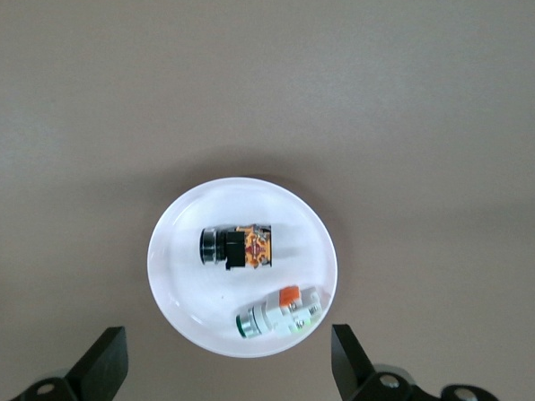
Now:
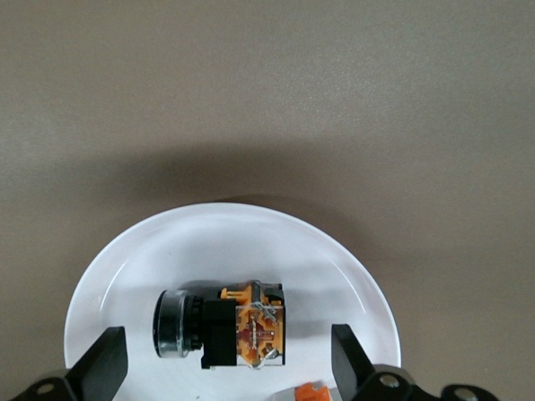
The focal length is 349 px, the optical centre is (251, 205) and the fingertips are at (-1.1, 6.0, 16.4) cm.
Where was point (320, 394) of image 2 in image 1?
[293, 290]
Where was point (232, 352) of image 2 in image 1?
[242, 258]
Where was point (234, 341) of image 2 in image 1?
[243, 252]
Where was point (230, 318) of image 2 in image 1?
[241, 239]
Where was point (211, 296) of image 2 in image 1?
[230, 230]
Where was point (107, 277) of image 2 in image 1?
[171, 224]
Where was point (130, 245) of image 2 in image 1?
[184, 204]
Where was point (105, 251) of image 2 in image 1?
[169, 208]
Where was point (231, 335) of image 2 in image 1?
[241, 249]
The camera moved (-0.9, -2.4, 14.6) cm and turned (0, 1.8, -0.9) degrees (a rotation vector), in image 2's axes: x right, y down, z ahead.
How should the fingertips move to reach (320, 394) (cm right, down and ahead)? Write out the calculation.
In image 1: (293, 290)
Lens distortion: small
With the camera's turn undone = (293, 290) rotated by (0, -1.8, 0.9) degrees = (281, 290)
Shift in y = 290 - 394 = -104 px
Pixels from centre = 290 - 205 = 85 px
Depth = (focal length · move down - pixels from centre · move ahead) / shift = (349 · (-2.4) - 85 · 14.6) / (-104) = (-837.6 - 1241) / (-104) = -2078.6 / (-104) = 20.0 cm
Right of the camera ≈ 4.0 cm
Down from the camera ≈ 11.0 cm
From the fingertips = (right, down, depth) - fingertips = (4.0, 11.0, 20.0) - (-1.1, 6.0, 16.4) = (5.1, 5.0, 3.6) cm
Between the fingers? no
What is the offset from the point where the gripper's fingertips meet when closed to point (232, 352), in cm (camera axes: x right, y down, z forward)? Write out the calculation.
In image 1: (242, 258)
Lens distortion: small
With the camera's turn undone = (242, 258) rotated by (0, -1.8, 0.9) degrees = (230, 258)
Shift in y = 258 - 352 = -94 px
Pixels from centre = 258 - 205 = 53 px
Depth = (focal length · move down - pixels from centre · move ahead) / shift = (349 · (-2.4) - 53 · 14.6) / (-94) = (-837.6 - 773.8) / (-94) = -1611.4 / (-94) = 17.1 cm
Right of the camera = (x - centre x) · depth / focal length = (232 - 251) · 17.1 / 349 = -0.9 cm
Down from the camera = (y - centre y) · depth / focal length = (352 - 205) · 17.1 / 349 = 7.2 cm
From the fingertips = (right, down, depth) - fingertips = (-0.9, 7.2, 17.1) - (-1.1, 6.0, 16.4) = (0.2, 1.2, 0.7) cm
Between the fingers? maybe
